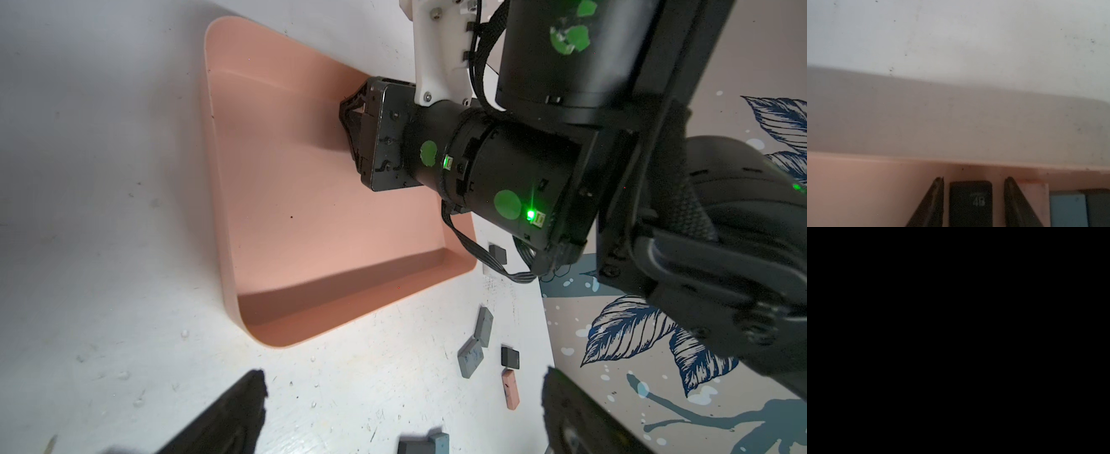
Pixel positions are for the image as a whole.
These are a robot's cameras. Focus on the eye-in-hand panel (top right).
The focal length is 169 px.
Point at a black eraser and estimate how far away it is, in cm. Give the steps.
Position in the image: (970, 209)
Edge pixels: (948, 211), (992, 211)
Size in the image = 992 − 948 = 44 px
Actual size ≈ 2.3 cm
Depth = focal length × actual size / size in the image = 169 × 2.3 / 44 = 8.8 cm
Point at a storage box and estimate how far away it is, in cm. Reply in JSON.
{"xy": [839, 201], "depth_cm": 9.1}
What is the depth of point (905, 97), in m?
0.11
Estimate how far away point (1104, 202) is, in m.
0.11
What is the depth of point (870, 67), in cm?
10.8
